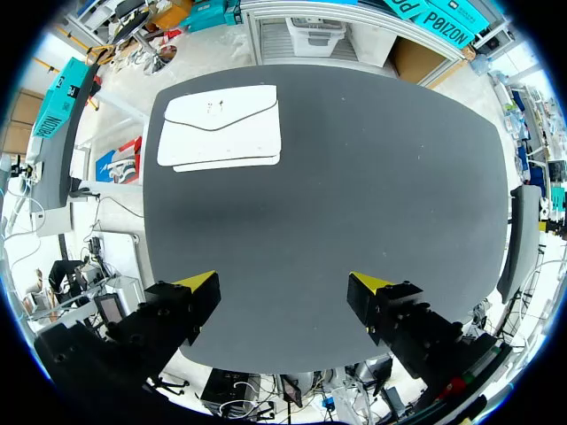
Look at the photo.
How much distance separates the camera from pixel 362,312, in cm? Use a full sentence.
Pixel 362,312 has a depth from the camera of 8.5 cm.

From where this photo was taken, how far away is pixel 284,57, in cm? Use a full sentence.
The estimated depth of pixel 284,57 from the camera is 92.9 cm.

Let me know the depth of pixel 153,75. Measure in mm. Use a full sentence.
From the viewpoint of this photo, pixel 153,75 is 1066 mm away.

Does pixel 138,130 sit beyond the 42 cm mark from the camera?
Yes

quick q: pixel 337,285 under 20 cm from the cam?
No

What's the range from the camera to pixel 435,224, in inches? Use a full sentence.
The z-distance from the camera to pixel 435,224 is 12.4 in.

